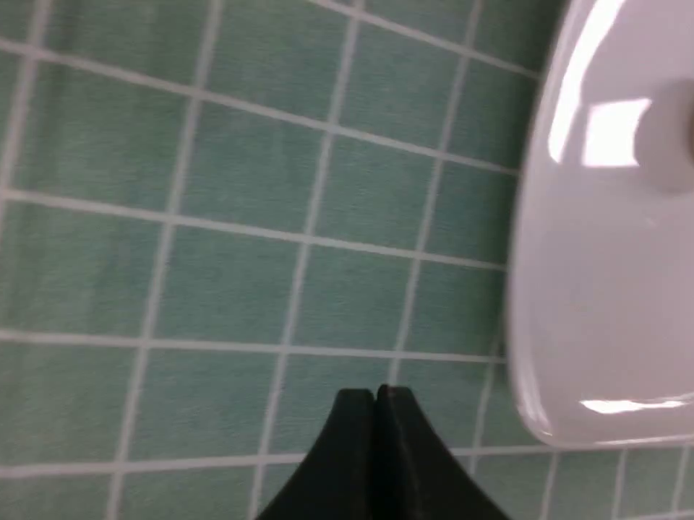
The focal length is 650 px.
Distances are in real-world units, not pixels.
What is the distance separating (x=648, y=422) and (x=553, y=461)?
49mm

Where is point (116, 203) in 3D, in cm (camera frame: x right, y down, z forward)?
(-6.8, -1.7, 19.4)

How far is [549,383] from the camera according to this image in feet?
0.91

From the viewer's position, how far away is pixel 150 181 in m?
0.20

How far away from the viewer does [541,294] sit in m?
0.27

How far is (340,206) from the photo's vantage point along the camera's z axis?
229mm

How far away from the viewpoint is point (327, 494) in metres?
0.08

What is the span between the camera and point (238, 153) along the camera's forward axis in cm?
21.0

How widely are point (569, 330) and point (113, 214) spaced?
0.19 metres

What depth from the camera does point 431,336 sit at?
0.832 feet

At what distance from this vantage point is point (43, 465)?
0.19 meters

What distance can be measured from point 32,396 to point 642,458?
278 mm

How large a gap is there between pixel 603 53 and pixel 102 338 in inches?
8.59

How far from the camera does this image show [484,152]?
255 mm

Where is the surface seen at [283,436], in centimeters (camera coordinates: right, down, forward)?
(-2.2, 6.2, 22.8)

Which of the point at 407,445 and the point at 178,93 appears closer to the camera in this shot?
the point at 407,445

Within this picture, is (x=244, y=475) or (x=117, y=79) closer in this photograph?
(x=117, y=79)

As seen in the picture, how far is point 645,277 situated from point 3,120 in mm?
263

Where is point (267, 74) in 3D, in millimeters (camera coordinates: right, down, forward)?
(-26, -60, 212)

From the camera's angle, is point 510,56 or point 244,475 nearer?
point 244,475

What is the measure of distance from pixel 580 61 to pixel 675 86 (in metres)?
0.06

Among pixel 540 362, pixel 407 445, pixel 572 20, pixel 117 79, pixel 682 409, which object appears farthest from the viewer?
pixel 682 409

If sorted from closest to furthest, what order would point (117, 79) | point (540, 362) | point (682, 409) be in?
point (117, 79) < point (540, 362) < point (682, 409)
